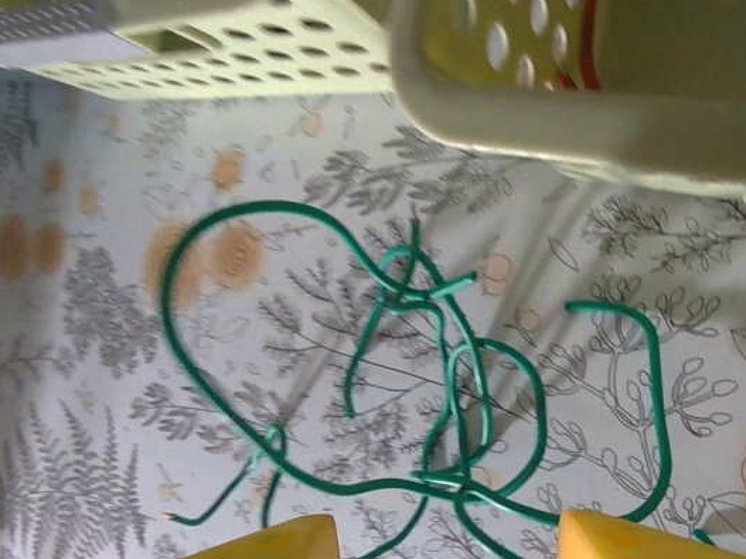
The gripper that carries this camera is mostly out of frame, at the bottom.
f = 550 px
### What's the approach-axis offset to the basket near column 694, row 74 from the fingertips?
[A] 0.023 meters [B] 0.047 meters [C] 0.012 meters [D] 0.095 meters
[D]

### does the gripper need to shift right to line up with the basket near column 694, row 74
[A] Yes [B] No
[A]

